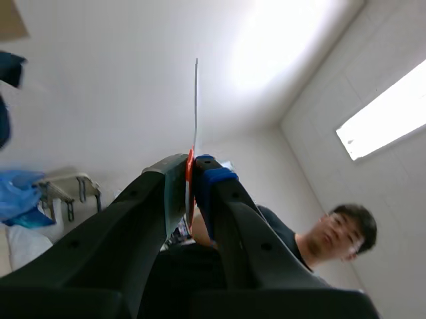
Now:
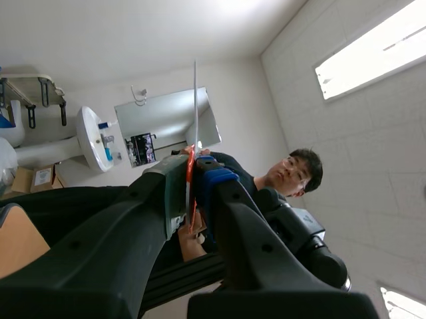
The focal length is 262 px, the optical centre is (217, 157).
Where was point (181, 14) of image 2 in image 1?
[200, 104]
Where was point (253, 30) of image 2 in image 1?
[268, 104]
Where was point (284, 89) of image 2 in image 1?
[308, 152]
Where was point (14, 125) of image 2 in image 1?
[55, 222]
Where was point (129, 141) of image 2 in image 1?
hidden
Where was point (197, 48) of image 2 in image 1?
[218, 127]
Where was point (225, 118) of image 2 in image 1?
[254, 188]
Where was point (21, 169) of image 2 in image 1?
hidden
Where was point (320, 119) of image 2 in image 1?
[352, 180]
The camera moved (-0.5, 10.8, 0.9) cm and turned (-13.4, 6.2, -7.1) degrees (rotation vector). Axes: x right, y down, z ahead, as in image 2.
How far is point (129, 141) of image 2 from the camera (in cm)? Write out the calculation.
Same point in image 1: hidden, so can't triangulate
Depth by eye: about 254.0 cm
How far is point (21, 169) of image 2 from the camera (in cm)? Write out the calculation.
Same point in image 1: hidden, so can't triangulate
Depth by eye: about 188.0 cm
